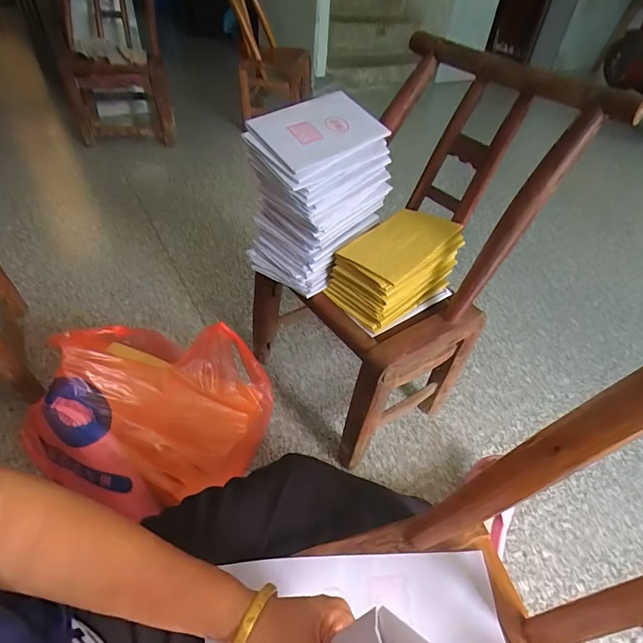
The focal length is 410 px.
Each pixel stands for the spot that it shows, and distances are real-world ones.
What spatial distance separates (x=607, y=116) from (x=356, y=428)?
611mm

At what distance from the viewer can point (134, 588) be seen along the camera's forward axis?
0.302 metres

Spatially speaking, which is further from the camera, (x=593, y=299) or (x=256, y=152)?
(x=593, y=299)

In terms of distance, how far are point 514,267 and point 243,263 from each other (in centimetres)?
93.6

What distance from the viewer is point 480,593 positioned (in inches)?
16.63

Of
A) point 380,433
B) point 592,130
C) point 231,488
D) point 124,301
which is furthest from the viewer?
point 124,301

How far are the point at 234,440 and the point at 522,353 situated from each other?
0.777 metres

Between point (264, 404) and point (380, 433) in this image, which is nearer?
point (264, 404)

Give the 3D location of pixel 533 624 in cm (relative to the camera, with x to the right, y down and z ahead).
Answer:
(20.2, 28.9, 39.3)

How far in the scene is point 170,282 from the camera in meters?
1.191

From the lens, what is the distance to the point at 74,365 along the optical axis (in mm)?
637

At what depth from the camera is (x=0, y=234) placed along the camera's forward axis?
1.322m

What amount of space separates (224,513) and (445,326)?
43.6 centimetres

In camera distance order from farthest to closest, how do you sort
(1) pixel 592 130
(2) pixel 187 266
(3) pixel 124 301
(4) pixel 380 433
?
(2) pixel 187 266
(3) pixel 124 301
(4) pixel 380 433
(1) pixel 592 130

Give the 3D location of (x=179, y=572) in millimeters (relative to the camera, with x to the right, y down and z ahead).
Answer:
(-108, 190, 313)

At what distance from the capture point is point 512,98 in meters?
0.674

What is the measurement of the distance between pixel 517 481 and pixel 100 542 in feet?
1.104

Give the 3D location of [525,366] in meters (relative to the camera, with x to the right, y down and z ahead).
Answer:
(0.518, 0.113, 1.048)

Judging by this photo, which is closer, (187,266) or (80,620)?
(80,620)

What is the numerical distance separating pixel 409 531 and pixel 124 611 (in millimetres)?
272

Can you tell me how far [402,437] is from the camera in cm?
89.6

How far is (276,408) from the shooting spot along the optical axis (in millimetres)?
931

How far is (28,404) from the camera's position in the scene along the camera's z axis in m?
0.900
